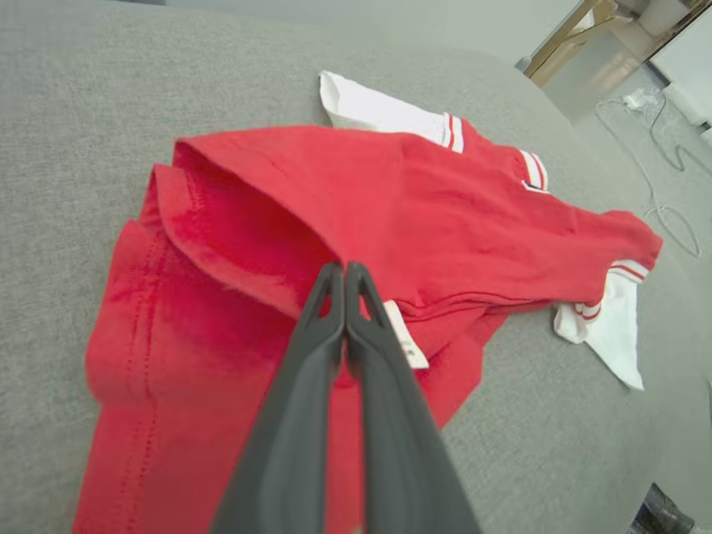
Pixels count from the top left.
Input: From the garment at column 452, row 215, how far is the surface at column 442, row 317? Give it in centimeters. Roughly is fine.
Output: 6
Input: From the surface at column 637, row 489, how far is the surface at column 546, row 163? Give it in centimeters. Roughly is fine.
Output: 30
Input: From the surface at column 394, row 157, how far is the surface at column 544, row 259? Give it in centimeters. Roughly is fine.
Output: 12
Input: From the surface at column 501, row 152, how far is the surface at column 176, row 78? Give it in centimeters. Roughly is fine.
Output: 26
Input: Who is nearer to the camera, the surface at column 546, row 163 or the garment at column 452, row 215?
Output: garment at column 452, row 215
